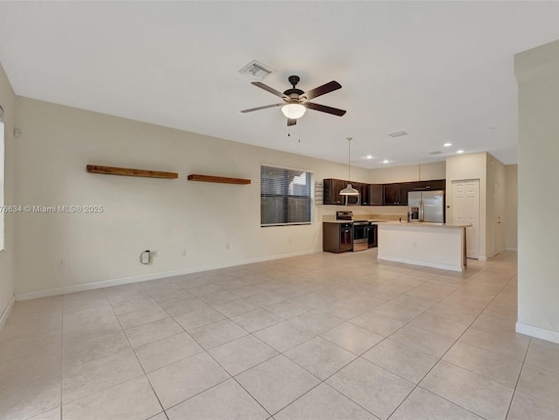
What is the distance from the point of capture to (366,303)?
3.44 metres

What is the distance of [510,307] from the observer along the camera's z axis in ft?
10.4

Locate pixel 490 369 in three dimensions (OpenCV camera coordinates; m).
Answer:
(1.68, 1.27, 1.97)

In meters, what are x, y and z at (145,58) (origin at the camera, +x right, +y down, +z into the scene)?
(-1.38, -1.56, 2.71)

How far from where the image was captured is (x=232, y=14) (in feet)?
6.76

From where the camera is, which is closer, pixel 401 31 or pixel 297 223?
pixel 401 31

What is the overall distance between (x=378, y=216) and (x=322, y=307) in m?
6.95

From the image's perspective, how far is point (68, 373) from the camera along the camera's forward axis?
6.81 feet

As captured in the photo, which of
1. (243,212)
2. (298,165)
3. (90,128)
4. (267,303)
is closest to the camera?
(267,303)

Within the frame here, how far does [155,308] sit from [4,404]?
64.0 inches

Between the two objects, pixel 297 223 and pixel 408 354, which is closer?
pixel 408 354

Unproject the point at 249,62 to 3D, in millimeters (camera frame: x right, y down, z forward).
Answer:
(-301, -1533, 2682)

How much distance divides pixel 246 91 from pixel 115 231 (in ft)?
10.4

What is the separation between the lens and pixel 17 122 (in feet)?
12.1

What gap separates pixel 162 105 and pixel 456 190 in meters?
7.23

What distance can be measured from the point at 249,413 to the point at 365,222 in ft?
23.8

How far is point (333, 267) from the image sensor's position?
5604 mm

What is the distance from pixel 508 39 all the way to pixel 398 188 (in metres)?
6.75

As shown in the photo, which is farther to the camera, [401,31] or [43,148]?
[43,148]

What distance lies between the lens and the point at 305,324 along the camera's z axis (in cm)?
283

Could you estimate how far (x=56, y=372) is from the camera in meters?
2.10

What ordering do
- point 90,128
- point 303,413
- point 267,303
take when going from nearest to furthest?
point 303,413, point 267,303, point 90,128

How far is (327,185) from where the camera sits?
7.80 m
